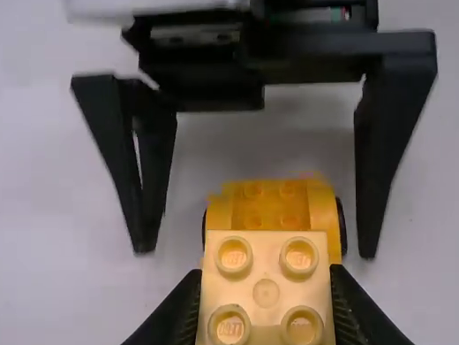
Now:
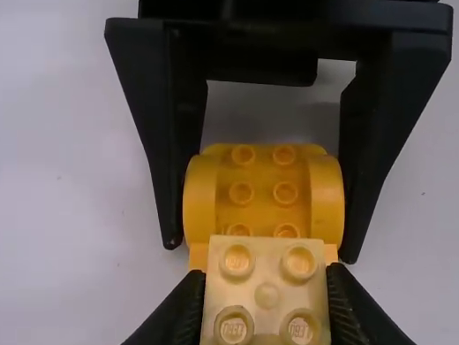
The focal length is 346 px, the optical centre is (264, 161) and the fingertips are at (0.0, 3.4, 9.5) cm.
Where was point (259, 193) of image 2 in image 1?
[268, 221]
